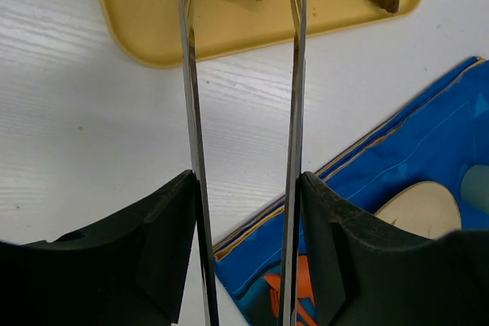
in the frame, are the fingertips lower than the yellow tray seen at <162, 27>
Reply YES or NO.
YES

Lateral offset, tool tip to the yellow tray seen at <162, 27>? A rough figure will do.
0.07 meters left

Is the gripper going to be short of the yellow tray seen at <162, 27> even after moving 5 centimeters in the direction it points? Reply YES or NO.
YES

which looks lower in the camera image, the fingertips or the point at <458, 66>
the fingertips

